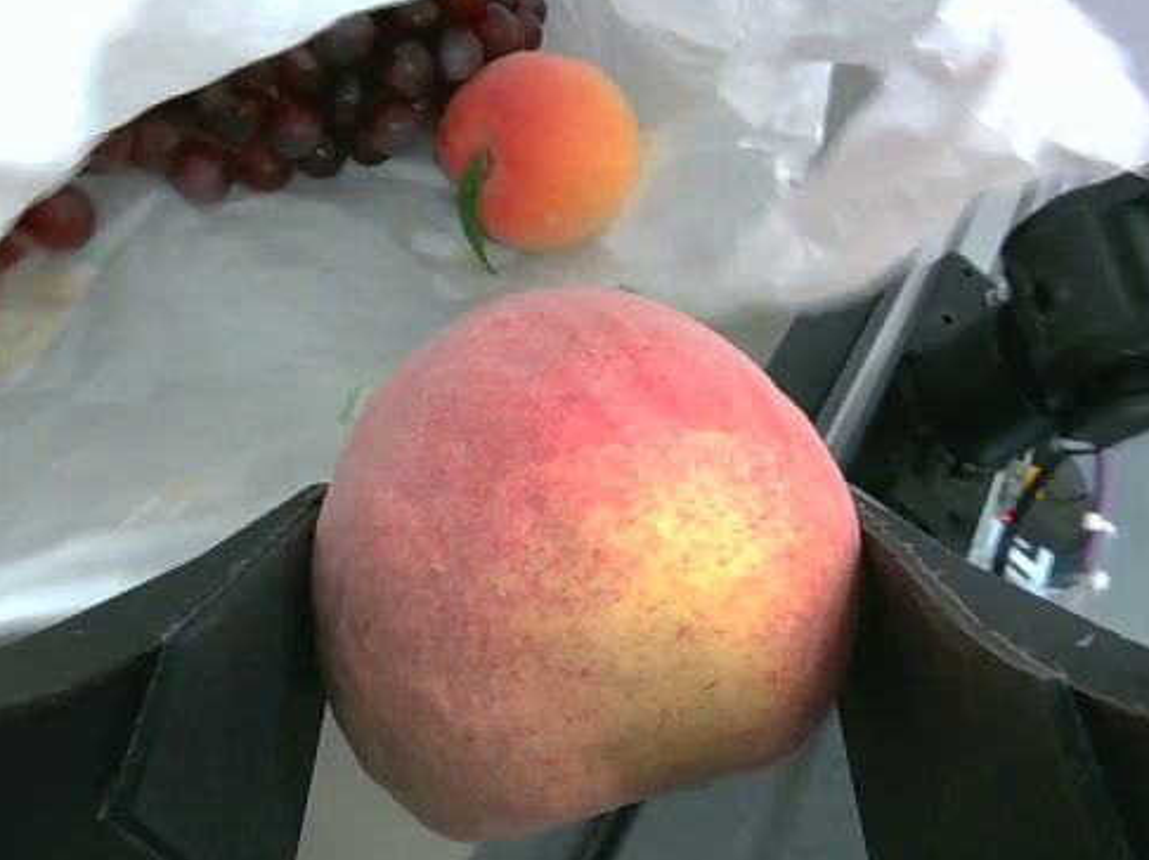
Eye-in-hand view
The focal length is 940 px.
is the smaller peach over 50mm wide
Yes.
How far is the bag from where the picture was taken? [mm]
303mm.
